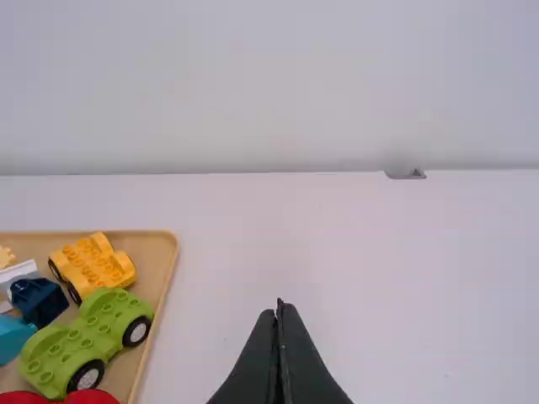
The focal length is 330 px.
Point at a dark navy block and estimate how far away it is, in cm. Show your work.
Pixel: (38, 301)
Endpoints: (24, 278), (52, 319)
Apparent size = sqrt((52 - 24)**2 + (319 - 278)**2) = 50 px
Real size ~ 4.6 cm
Depth = focal length * real size / apparent size = 330 * 4.6 / 50 = 30.4 cm
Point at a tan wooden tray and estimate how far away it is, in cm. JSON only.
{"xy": [153, 253], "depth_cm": 38.7}
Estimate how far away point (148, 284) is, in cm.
34.5
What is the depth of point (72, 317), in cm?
30.6
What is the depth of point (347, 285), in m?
0.351
